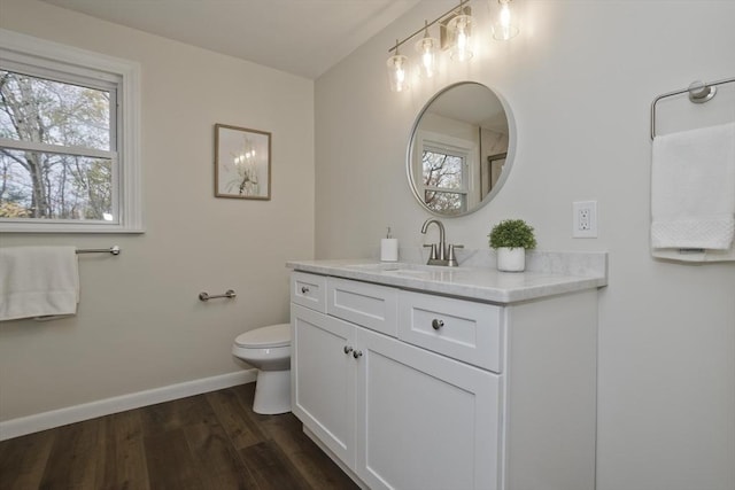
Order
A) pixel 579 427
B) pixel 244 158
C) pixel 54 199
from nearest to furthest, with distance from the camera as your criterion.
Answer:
pixel 579 427, pixel 54 199, pixel 244 158

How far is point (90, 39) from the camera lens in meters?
2.04

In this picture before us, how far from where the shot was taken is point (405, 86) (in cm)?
194

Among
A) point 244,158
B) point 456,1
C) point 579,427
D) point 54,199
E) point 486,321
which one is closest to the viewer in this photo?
point 486,321

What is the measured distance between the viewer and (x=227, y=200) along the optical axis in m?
2.50

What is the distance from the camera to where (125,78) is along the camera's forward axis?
2129 millimetres

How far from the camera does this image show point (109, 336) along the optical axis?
2.13m

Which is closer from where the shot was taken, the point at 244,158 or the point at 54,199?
the point at 54,199

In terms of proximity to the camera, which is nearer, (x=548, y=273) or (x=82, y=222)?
(x=548, y=273)

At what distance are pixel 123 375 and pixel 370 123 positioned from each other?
2137 mm

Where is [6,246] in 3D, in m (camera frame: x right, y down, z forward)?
(-1.85, 0.01, 1.85)

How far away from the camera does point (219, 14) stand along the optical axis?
6.59 ft

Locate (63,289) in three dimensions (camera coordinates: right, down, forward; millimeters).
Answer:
(-1599, 236, 1901)

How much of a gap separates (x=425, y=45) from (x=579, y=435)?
170 cm

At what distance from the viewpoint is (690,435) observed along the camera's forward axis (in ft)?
3.37

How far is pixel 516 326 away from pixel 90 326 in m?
2.29

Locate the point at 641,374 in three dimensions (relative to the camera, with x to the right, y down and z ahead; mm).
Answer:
(846, 401, 1115)

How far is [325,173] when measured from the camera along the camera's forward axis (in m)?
2.73

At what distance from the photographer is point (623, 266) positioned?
1152 mm

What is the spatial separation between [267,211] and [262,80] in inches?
37.3

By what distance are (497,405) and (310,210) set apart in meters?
2.22

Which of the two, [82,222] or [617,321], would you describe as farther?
[82,222]

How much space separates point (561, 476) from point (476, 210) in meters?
0.99
